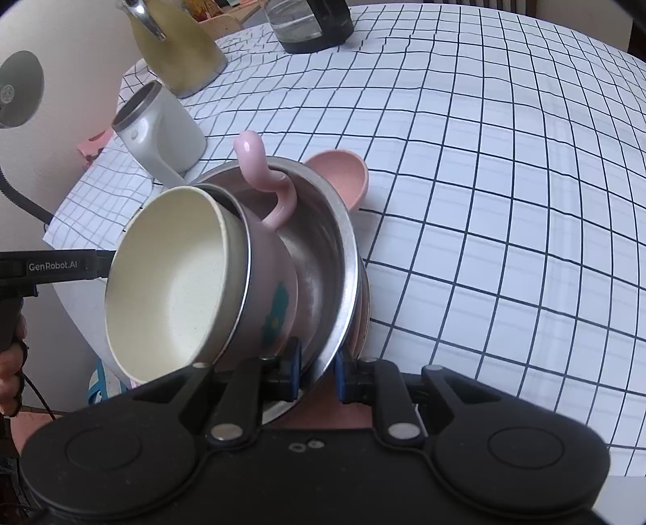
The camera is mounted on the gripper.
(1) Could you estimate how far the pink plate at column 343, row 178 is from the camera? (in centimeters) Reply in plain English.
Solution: Along the camera's viewing axis, the pink plate at column 343, row 178 is 23.9 cm out.
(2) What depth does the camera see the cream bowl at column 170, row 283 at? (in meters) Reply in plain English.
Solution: In camera coordinates, the cream bowl at column 170, row 283 has a depth of 0.178 m.
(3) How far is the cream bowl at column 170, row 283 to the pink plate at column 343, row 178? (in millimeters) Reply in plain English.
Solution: The actual distance between the cream bowl at column 170, row 283 and the pink plate at column 343, row 178 is close to 157 mm.
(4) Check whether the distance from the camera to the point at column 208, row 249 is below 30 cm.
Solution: yes
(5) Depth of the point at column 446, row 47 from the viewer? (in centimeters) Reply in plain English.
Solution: The point at column 446, row 47 appears at a camera distance of 31.5 cm.
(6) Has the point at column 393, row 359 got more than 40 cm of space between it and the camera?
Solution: no
